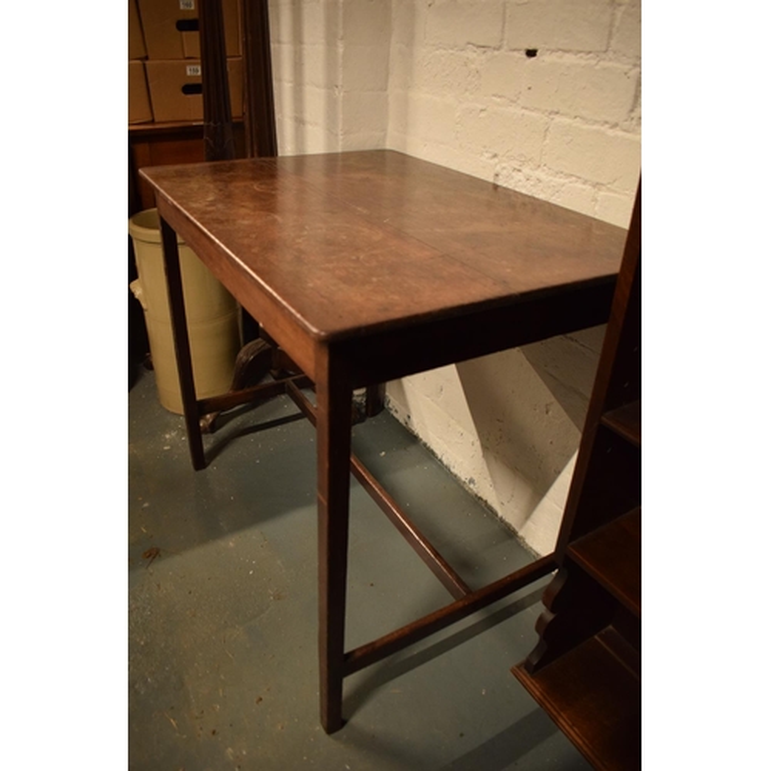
the dark wood table leg @ (332, 529) length estimate ... 0.65 metres
the table apron @ (474, 335) camera distance ... 1.52 metres
the dark wood table leg @ (332, 529)_width ... 0.05 metres
